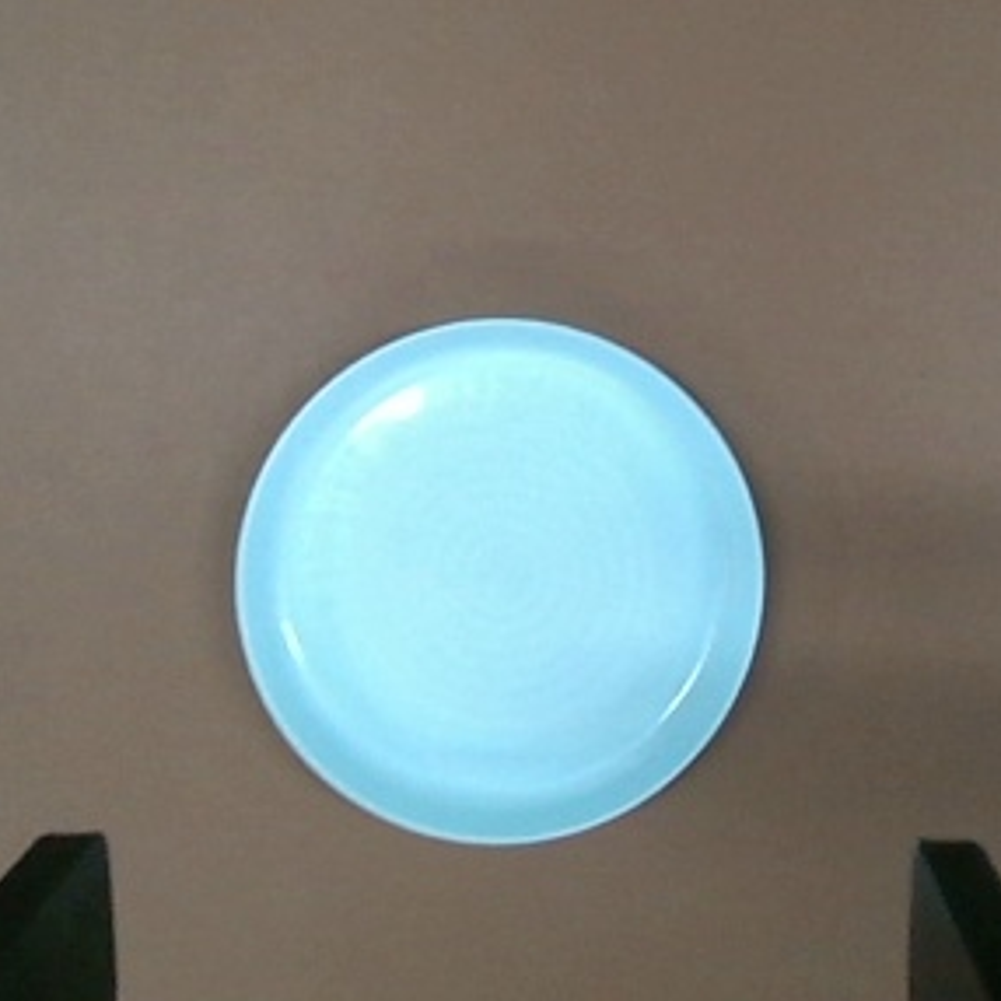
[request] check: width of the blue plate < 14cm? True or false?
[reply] False.
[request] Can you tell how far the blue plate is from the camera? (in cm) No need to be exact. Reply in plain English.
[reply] From the viewpoint of this photo, the blue plate is 49cm away.
